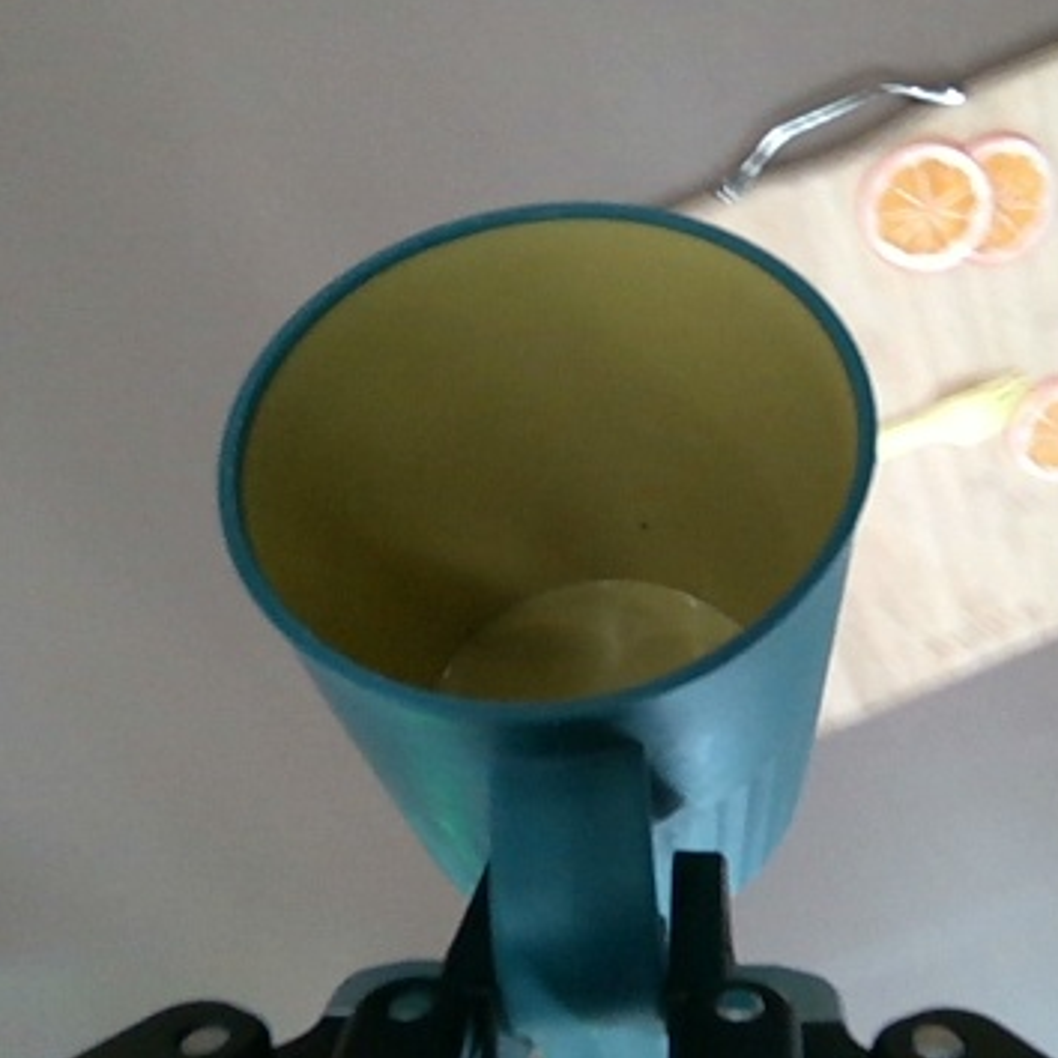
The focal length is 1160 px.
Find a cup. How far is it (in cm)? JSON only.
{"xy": [551, 464], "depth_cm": 20.1}
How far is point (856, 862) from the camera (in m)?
0.80
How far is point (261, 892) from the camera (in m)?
0.71
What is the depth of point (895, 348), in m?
0.56
